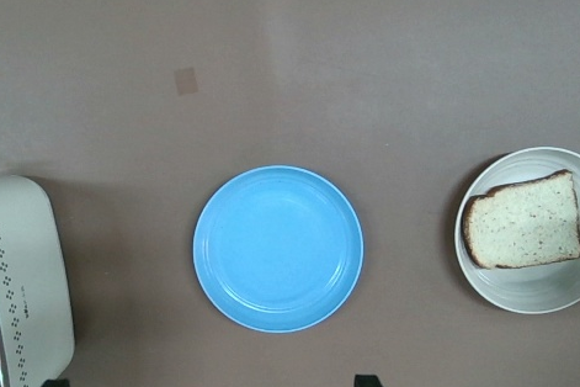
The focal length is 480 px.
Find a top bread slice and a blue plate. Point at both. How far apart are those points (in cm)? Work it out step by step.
Top bread slice: at (520, 226), depth ~ 55.9 cm
Blue plate: at (280, 236), depth ~ 57.0 cm
Difference in the image plane ~ 28.3 cm
Depth difference = 57.0 - 55.9 = 1.1 cm
Total distance = sqrt(difference in the image plane**2 + depth difference**2) = sqrt(28.3**2 + 1.1**2) = 28.3 cm
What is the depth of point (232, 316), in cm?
56.7
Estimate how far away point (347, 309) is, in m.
0.588
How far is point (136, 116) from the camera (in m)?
0.562
